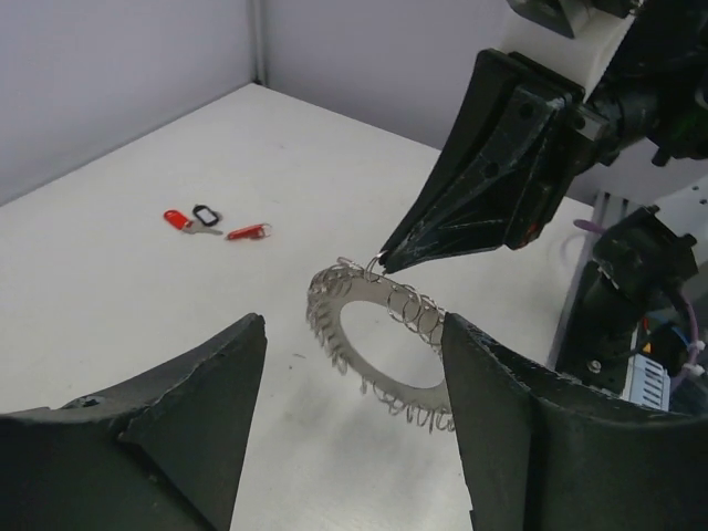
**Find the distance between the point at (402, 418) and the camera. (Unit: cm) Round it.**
42 centimeters.

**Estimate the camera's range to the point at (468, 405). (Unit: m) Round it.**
0.11 meters.

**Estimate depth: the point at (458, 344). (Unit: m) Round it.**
0.13 meters.

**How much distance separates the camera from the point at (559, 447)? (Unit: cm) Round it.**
6 centimeters.

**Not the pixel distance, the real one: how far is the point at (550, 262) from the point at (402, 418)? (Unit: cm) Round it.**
32 centimeters.

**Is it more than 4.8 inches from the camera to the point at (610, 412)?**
Nope.

